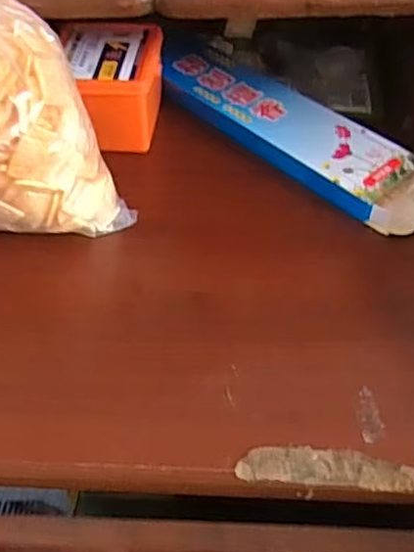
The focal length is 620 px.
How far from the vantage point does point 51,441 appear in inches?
14.14

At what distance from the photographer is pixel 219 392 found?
37.8 centimetres

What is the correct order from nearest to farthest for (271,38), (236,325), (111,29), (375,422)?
1. (375,422)
2. (236,325)
3. (111,29)
4. (271,38)

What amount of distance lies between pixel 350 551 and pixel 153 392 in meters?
0.15

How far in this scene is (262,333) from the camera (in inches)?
15.97

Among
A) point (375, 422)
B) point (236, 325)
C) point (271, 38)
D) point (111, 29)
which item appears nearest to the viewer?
point (375, 422)

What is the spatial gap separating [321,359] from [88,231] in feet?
0.63

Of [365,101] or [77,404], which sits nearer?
[77,404]

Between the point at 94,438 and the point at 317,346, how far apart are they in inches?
5.92

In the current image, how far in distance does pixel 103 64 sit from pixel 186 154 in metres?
0.10

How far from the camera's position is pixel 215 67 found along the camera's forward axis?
0.58 metres

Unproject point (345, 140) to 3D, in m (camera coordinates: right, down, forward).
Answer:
(0.111, -0.108, 0.502)

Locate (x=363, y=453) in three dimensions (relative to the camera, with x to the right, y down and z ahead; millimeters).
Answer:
(88, 100, 352)

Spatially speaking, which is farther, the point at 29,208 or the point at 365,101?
the point at 365,101

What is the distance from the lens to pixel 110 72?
0.49 metres

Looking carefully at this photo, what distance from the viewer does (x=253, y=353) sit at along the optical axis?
39.5 centimetres

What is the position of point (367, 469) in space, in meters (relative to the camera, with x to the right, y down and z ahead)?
(0.088, 0.107, 0.346)

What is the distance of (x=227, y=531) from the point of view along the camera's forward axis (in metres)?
0.36

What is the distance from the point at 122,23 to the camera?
1.760ft

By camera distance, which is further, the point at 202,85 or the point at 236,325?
the point at 202,85

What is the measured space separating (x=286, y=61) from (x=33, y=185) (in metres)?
0.31

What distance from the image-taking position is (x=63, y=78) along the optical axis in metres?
0.39
